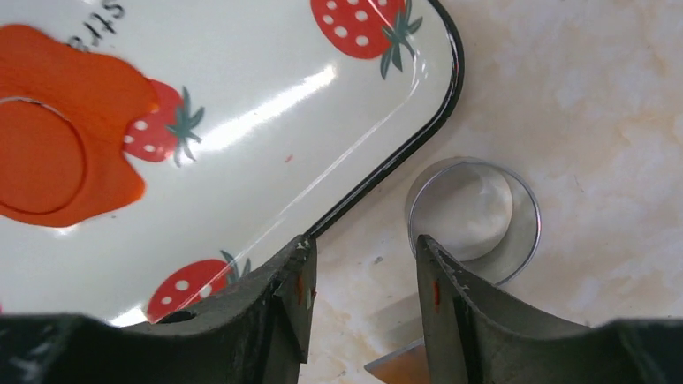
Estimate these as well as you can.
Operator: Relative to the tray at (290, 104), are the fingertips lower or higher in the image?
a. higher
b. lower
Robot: b. lower
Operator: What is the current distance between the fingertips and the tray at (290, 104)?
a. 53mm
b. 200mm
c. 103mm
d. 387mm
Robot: c. 103mm
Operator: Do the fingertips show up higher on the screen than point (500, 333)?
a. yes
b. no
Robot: a. yes
